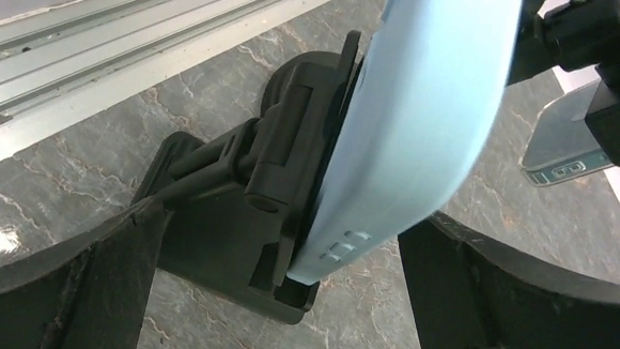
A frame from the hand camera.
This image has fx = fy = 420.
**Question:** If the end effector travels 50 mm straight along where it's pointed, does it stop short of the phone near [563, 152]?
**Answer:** Nope

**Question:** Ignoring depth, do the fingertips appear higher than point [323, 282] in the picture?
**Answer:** Yep

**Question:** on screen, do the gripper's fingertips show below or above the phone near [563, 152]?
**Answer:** Below

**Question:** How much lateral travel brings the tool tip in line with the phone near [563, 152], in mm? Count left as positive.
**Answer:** -121

